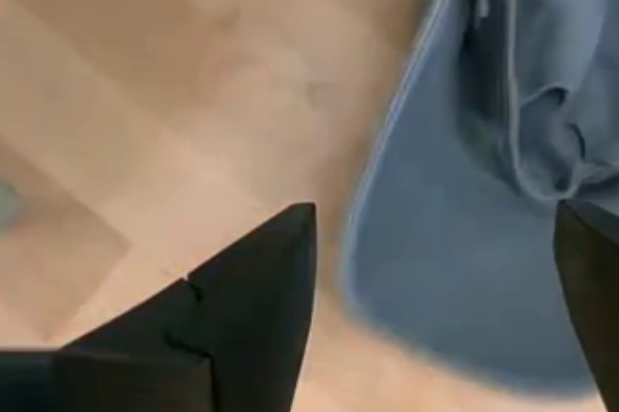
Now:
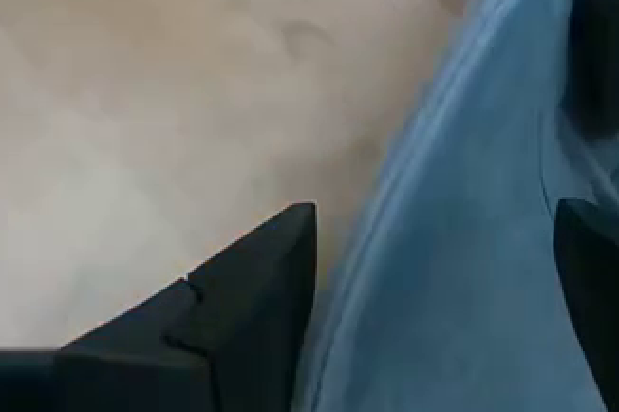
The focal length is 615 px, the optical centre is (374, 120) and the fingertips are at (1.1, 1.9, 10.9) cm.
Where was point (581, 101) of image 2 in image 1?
[476, 99]
